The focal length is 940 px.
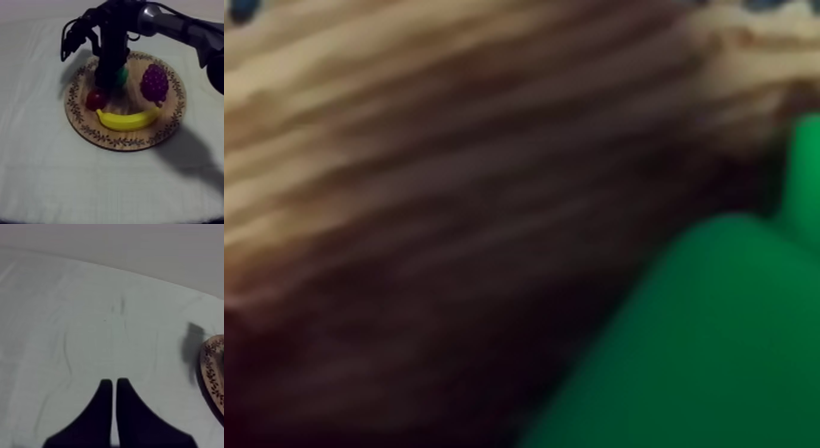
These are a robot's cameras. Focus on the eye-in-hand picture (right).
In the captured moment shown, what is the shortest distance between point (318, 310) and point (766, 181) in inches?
2.67

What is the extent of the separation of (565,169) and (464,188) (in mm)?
14

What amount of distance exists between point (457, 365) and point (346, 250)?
0.024 m

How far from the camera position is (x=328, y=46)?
125mm

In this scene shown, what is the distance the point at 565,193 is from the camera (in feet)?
0.424

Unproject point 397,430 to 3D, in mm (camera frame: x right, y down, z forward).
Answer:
(-20, 31, 142)

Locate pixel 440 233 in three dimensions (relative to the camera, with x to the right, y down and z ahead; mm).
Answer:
(-12, 1, 132)

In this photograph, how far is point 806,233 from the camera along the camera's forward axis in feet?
0.366

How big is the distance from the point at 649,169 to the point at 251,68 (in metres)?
0.058

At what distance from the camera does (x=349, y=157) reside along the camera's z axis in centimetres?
12.9

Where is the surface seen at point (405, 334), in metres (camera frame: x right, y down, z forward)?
(-0.018, 0.016, 0.137)

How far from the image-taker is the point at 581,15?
0.399 feet

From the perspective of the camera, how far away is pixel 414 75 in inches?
4.94

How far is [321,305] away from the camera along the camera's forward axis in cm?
13.6

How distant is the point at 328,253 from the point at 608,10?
0.172 feet

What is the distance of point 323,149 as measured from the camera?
0.424 feet

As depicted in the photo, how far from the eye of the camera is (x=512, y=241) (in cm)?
13.2

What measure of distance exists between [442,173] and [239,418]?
0.053m
